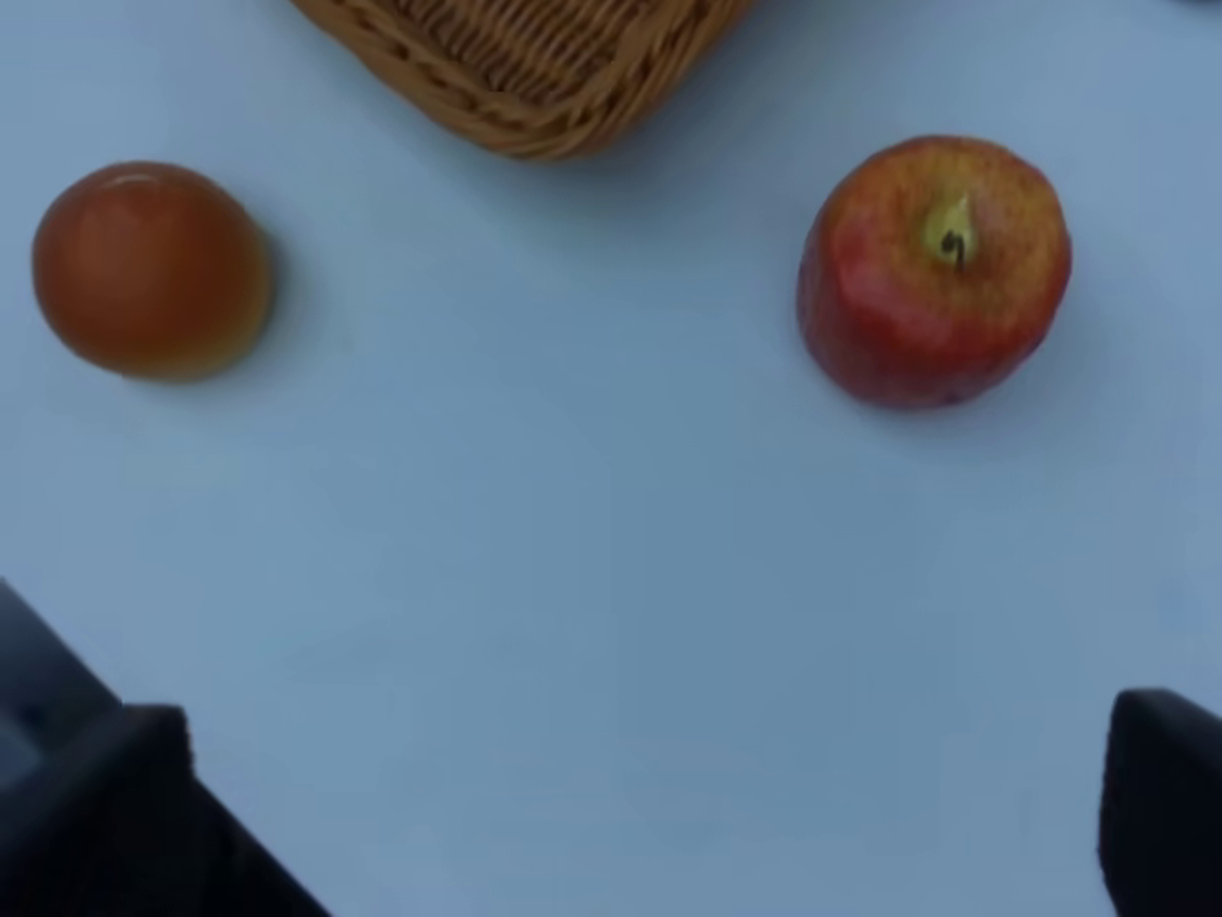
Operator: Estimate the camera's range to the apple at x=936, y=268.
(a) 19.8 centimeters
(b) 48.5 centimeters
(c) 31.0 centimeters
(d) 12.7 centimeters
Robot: c
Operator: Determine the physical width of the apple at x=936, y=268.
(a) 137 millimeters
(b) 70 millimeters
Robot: b
